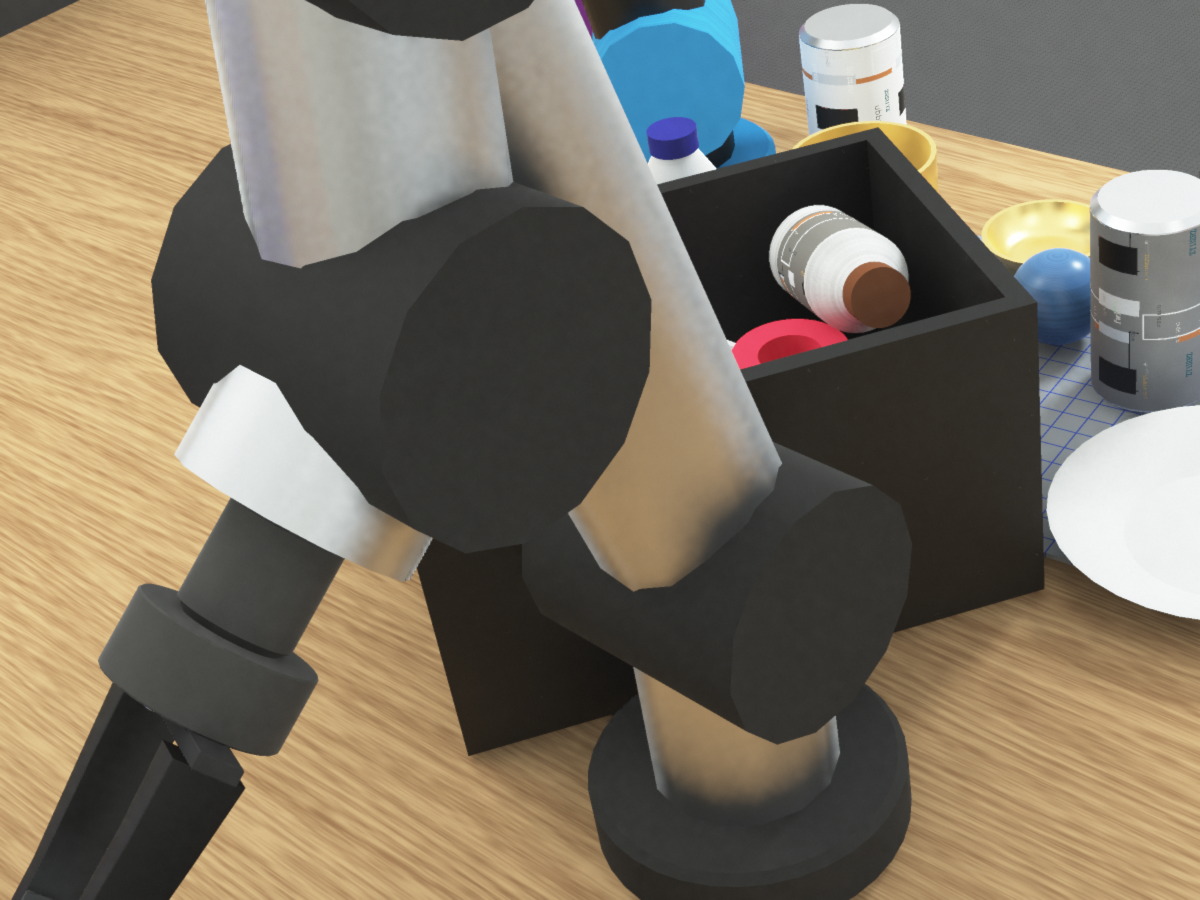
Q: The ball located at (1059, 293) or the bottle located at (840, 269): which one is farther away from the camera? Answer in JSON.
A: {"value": "ball"}
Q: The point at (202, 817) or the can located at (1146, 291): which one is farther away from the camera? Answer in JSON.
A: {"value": "can located at (1146, 291)"}
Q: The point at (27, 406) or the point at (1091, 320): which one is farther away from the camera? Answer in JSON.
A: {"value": "point at (27, 406)"}
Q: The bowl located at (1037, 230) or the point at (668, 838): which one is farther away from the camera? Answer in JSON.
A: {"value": "bowl located at (1037, 230)"}
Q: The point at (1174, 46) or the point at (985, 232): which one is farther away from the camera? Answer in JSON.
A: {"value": "point at (1174, 46)"}
